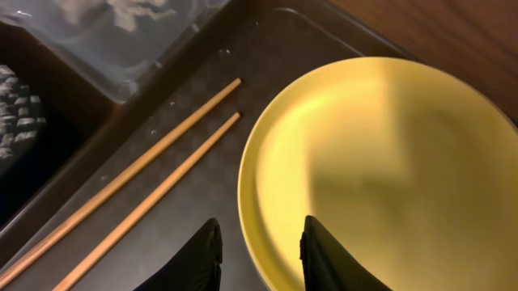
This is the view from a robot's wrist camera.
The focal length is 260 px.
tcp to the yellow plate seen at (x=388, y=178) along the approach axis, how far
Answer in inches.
3.4 inches.
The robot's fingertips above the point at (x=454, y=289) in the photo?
Yes.
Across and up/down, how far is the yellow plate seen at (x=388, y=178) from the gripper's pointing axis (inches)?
Right 3.7 inches, down 1.1 inches.
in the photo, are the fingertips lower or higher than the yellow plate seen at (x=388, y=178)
Lower.
